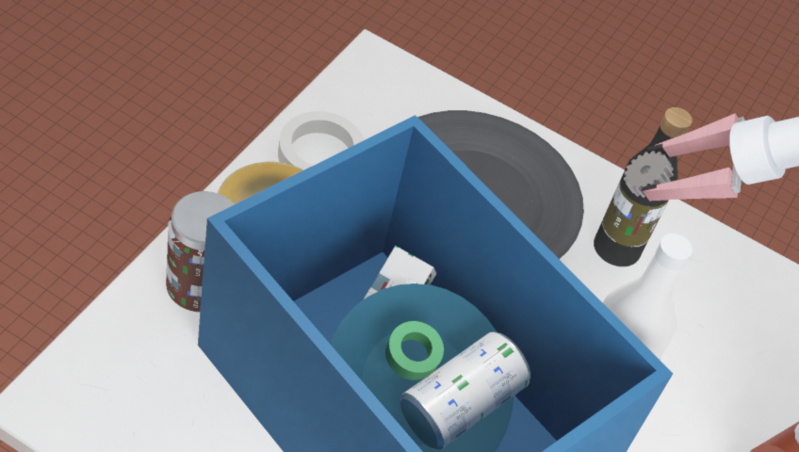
From where the picture was taken, the gear at [647, 171] is about 140 cm away.
The camera is separated from the spot at [385, 223] by 149 cm.
Comparing the spot at [131, 255] and the can at [465, 390], the more distant object is the spot at [131, 255].
